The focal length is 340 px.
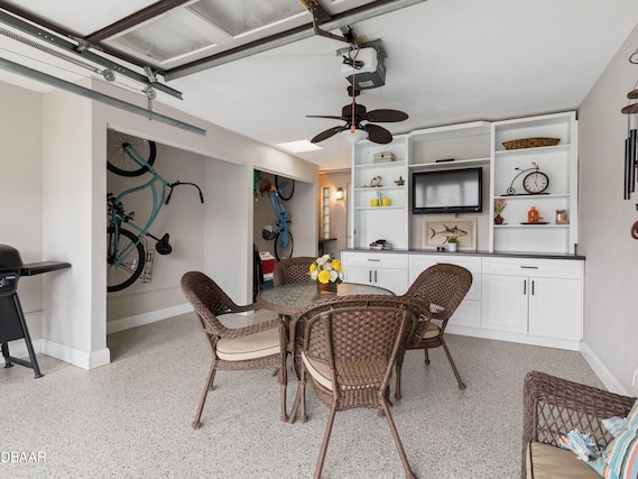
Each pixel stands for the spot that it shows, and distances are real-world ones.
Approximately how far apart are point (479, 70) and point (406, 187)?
1912mm

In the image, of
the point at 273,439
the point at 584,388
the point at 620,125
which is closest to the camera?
the point at 584,388

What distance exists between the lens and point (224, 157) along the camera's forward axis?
4602 millimetres

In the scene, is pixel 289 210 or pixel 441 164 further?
pixel 289 210

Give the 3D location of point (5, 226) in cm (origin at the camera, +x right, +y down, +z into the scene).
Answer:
(-299, -13, 321)

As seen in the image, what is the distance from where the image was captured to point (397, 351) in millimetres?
1766

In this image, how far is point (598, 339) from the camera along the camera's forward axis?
3106mm

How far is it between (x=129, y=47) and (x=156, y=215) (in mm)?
2483

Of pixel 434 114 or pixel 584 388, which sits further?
pixel 434 114

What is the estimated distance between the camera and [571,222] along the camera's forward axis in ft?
12.9

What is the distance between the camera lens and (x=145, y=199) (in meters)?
4.61

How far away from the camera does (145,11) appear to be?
80.7 inches

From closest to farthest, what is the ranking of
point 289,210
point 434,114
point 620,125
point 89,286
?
point 620,125 < point 89,286 < point 434,114 < point 289,210

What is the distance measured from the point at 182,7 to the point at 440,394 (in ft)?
10.4

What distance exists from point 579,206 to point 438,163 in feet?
5.30

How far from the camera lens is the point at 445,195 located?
460 cm

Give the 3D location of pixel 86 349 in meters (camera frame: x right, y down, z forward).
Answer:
(-2.14, 1.01, 3.13)

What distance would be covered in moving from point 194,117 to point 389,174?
2782 millimetres

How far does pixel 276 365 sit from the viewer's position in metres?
2.25

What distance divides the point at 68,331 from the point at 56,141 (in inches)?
73.4

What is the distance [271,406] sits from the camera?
245cm

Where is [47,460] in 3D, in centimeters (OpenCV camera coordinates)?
(-151, 123, 188)

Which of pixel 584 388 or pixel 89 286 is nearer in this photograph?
pixel 584 388
